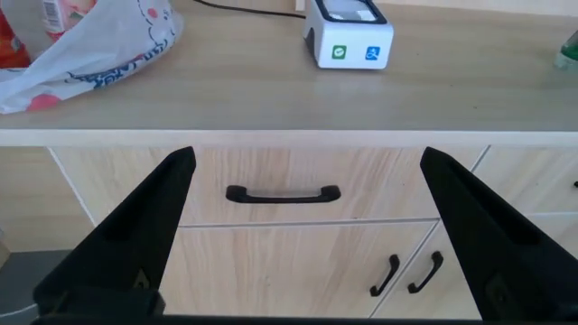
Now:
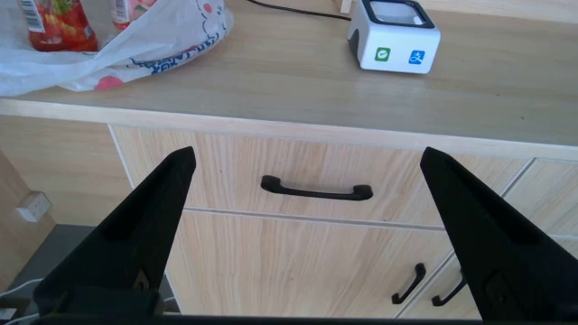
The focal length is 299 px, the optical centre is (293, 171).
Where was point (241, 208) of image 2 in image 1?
[209, 222]
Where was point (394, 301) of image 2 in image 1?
[372, 294]
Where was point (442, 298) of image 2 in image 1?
[417, 285]
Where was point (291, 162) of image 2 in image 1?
[255, 170]
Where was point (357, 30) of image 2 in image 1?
[312, 28]
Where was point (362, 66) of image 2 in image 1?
[320, 65]
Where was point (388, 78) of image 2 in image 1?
[347, 76]
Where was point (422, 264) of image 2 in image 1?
[395, 256]
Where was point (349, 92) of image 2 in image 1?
[308, 93]
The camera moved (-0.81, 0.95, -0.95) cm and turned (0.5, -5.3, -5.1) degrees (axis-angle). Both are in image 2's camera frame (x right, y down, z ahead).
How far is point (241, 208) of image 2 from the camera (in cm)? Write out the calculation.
Match in image 1: (209, 222)
Lens distortion: small
Corrected for the turn = (209, 222) rotated by (-0.5, 5.3, 5.1) degrees = (234, 217)
Disparity in y = 217 - 208 = 9 px, too small to triangulate
Estimated depth ≈ 38.5 cm
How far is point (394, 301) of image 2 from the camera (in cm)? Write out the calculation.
Match in image 1: (372, 294)
Lens distortion: small
Corrected for the turn = (372, 294) rotated by (-0.5, 5.3, 5.1) degrees = (391, 309)
Disparity in y = 309 - 301 = 8 px, too small to triangulate
Estimated depth ≈ 54.2 cm
